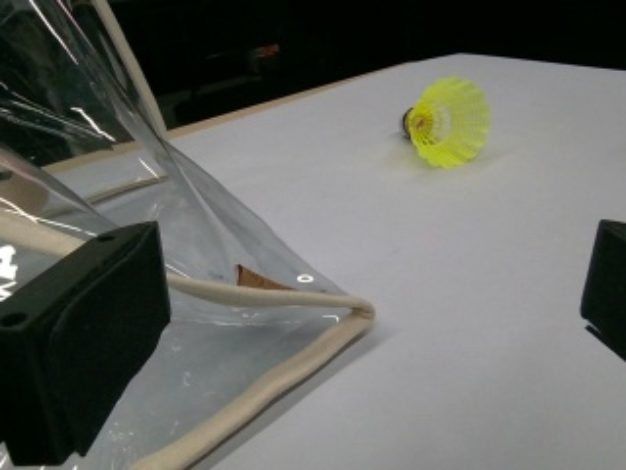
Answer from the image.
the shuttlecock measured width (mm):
63
